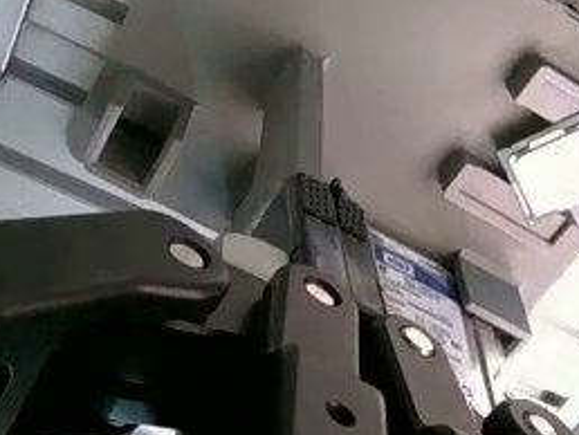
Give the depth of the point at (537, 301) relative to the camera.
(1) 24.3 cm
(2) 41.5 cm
2
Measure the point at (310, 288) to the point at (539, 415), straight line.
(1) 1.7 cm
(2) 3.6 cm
2
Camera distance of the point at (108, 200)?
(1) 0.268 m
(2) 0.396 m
2
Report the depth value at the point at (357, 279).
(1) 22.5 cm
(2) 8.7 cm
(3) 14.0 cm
3
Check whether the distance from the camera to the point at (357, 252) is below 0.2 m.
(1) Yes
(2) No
1
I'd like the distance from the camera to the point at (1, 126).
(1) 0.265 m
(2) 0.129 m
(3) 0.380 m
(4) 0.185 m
3
